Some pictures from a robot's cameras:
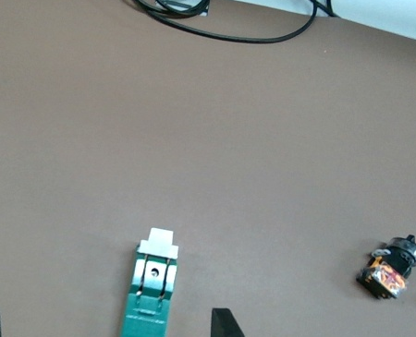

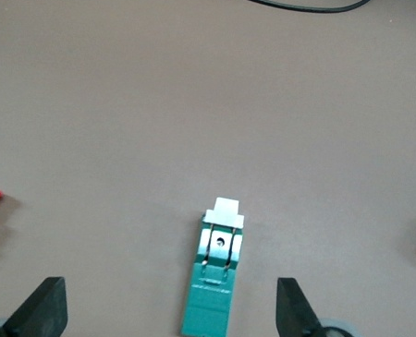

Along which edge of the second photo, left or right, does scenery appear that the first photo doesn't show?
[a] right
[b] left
b
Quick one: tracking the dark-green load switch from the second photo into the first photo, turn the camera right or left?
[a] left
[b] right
a
